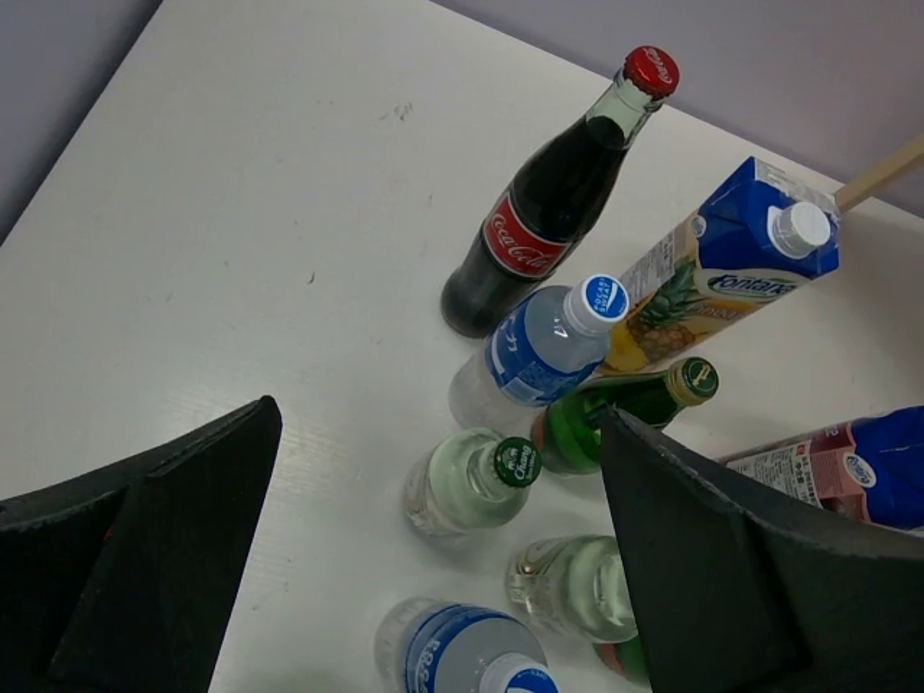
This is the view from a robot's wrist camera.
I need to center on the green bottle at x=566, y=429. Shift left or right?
Right, as far as I can tell.

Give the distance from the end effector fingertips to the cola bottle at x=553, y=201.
It measures 23 centimeters.

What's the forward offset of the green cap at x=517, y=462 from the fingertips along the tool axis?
6 centimeters.

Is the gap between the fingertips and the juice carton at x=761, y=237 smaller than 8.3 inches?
nope

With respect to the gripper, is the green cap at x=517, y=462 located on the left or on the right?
It's right for the green cap at x=517, y=462.

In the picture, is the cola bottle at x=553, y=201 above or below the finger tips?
The cola bottle at x=553, y=201 appears above the finger tips in the picture.

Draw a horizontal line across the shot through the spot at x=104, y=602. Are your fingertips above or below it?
In the shot, the fingertips are above the spot at x=104, y=602.

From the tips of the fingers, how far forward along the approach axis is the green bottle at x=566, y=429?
Estimated 14 centimeters.

